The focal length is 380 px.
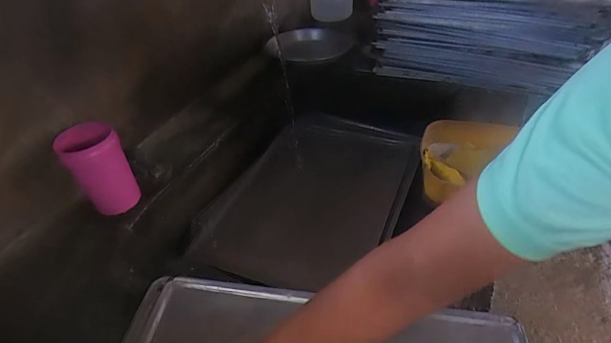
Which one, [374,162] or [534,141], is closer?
[534,141]

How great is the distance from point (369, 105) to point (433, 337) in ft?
2.01

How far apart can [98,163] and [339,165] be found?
59.3cm

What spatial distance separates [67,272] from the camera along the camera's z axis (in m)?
0.57

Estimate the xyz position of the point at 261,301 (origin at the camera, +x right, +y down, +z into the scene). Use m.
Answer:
(-0.058, 0.170, 0.497)

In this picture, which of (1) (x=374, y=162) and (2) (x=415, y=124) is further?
(1) (x=374, y=162)

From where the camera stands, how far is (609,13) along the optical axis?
0.75 metres

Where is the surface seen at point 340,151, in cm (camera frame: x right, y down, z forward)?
(9.1, -5.3, 99.2)

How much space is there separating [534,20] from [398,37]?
0.890 feet

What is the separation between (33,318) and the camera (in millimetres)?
502

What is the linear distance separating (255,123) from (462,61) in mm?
497

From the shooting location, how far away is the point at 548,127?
0.21 metres

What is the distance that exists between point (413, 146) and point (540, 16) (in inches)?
14.02

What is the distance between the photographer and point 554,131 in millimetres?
202

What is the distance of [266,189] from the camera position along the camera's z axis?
3.207ft

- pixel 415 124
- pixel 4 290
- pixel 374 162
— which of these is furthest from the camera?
pixel 374 162

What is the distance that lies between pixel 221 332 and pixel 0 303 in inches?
12.23

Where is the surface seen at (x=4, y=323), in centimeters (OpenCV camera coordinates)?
(-39.2, 19.7, 49.2)

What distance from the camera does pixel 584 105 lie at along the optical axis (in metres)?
0.19

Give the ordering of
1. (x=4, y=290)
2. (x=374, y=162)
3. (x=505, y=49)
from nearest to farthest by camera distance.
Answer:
(x=4, y=290), (x=505, y=49), (x=374, y=162)

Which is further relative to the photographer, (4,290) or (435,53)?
(435,53)

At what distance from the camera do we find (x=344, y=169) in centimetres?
101.5

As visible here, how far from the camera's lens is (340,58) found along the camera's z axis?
94.3cm
